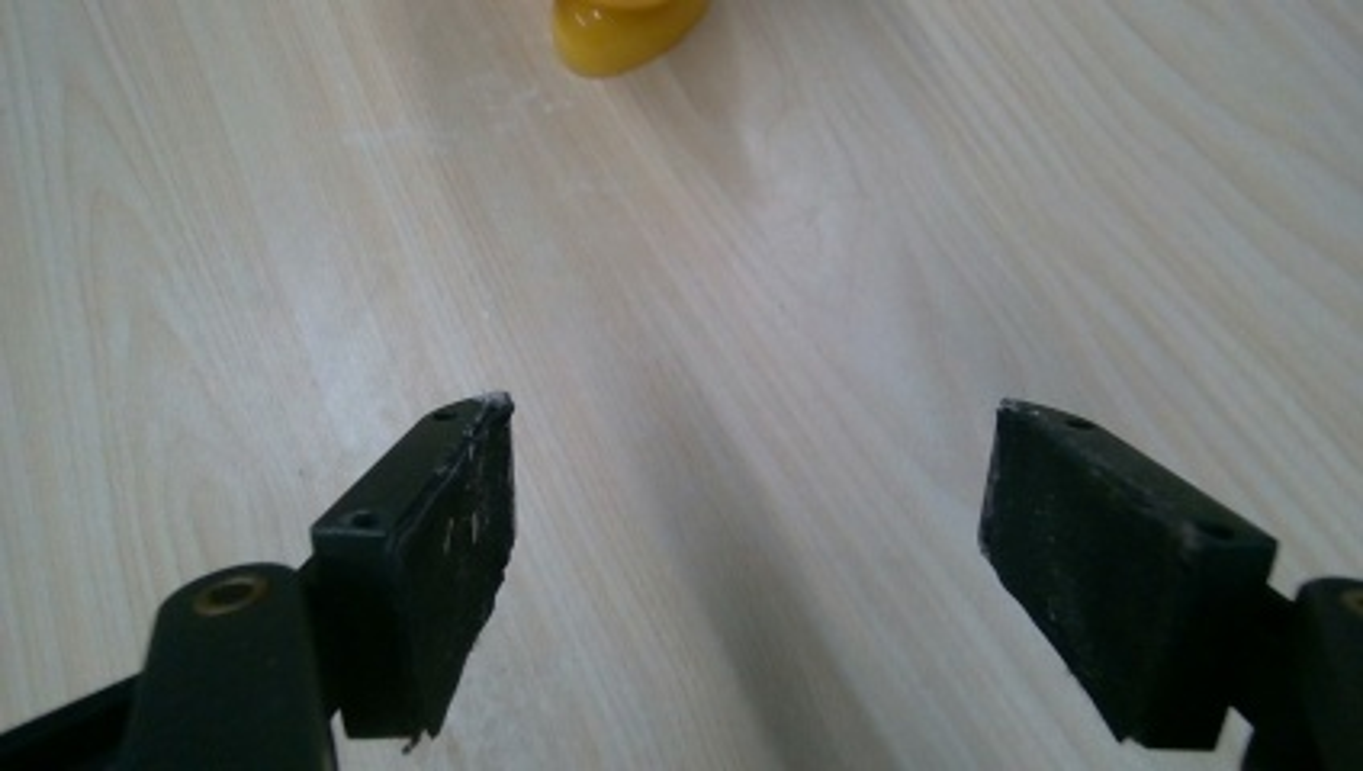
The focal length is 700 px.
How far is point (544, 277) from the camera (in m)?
0.19
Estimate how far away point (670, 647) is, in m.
0.16
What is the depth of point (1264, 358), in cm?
17.8
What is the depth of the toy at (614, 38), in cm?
20.2
